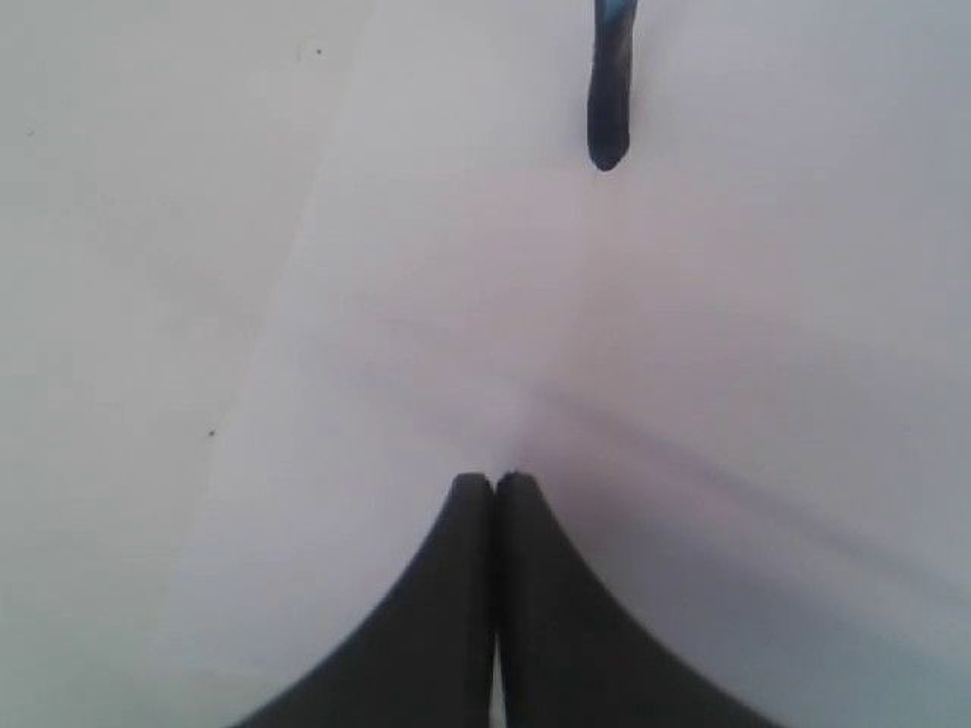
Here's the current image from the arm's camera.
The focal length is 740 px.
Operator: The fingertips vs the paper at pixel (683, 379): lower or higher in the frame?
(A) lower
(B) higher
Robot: (A) lower
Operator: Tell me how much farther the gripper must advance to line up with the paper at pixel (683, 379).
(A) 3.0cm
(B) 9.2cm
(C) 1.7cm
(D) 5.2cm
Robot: (A) 3.0cm
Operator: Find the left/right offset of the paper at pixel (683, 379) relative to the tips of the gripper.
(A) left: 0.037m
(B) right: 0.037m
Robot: (B) right: 0.037m
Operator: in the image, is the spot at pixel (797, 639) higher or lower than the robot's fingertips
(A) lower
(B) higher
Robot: (A) lower
